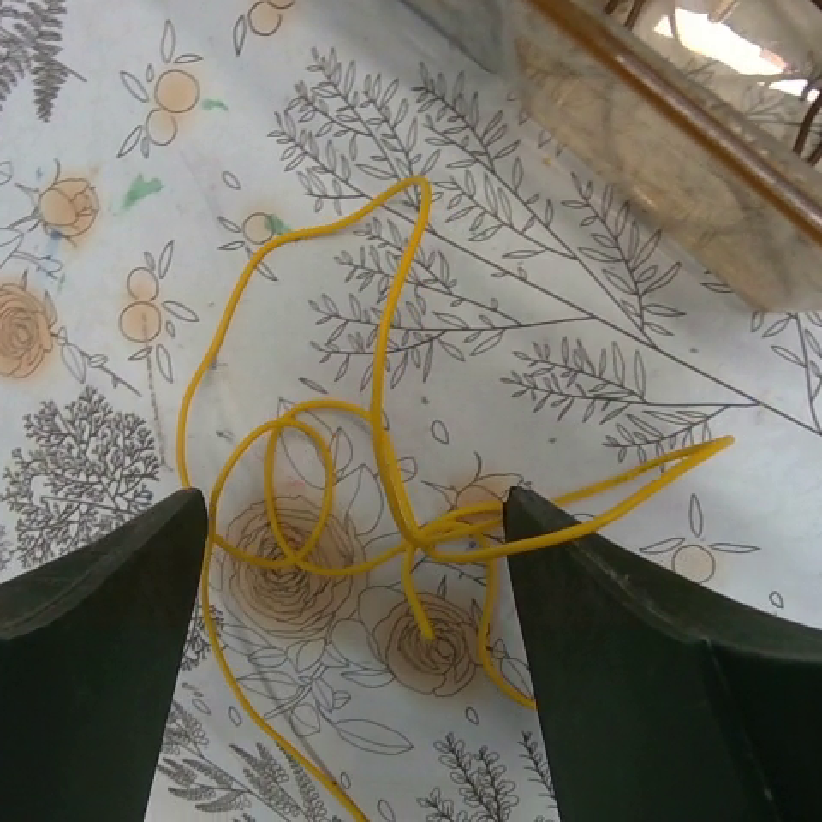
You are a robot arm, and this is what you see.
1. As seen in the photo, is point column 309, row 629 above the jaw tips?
No.
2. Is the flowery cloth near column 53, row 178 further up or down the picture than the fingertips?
Up.
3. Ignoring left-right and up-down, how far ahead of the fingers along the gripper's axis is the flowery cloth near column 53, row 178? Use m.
About 0.089 m.
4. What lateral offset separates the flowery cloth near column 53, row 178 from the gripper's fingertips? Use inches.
Left 3.3 in.
